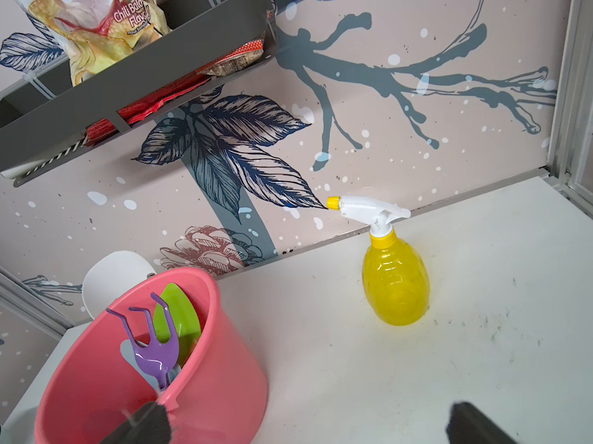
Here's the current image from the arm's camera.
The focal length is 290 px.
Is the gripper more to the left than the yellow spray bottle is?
Yes.

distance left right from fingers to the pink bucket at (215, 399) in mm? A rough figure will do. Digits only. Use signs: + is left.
100

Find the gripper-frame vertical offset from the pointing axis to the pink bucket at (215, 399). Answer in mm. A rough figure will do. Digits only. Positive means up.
-174

